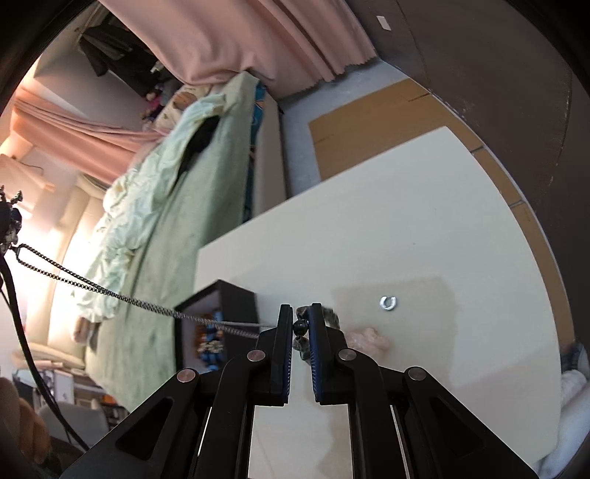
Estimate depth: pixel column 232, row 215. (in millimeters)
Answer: Looks like 533 millimeters.
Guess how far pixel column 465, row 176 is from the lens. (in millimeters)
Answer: About 171 millimeters.
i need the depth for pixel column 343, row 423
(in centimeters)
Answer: Approximately 15.8 centimeters.
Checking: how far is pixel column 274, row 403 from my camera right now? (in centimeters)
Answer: 6.3 centimeters or so.
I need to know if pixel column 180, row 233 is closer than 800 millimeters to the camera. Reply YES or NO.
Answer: YES.
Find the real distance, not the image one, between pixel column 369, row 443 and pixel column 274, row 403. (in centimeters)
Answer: Estimated: 3.5 centimeters.
